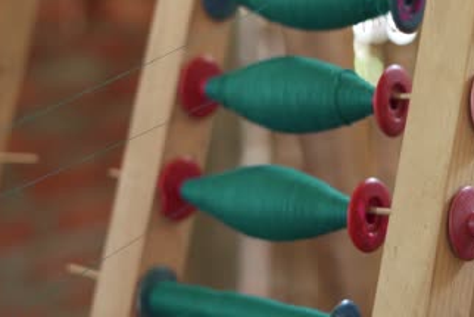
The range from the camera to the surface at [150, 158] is 1.081 m.
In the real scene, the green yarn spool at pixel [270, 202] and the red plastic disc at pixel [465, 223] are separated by 0.167 m, point to point.
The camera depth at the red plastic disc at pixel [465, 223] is 0.906 m.
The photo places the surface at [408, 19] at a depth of 0.992 m.
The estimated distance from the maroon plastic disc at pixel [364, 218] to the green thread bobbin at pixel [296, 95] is 0.108 m.
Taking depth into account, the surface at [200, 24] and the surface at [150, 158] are 0.100 m apart.
